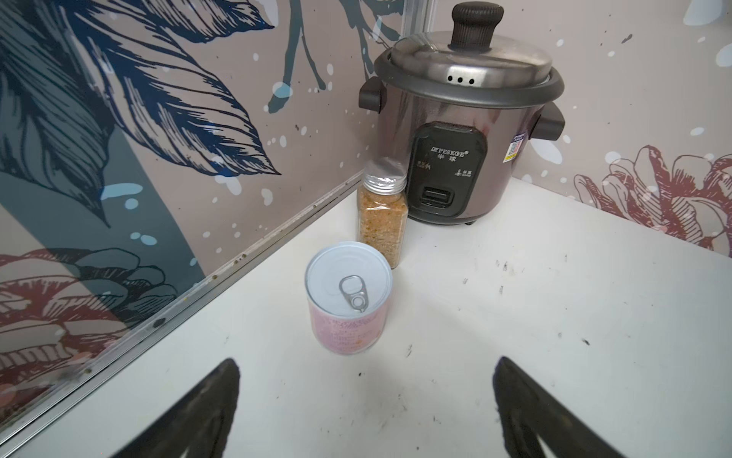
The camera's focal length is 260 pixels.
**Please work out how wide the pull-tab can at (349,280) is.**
66 millimeters

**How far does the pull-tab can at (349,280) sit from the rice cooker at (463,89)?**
185 millimeters

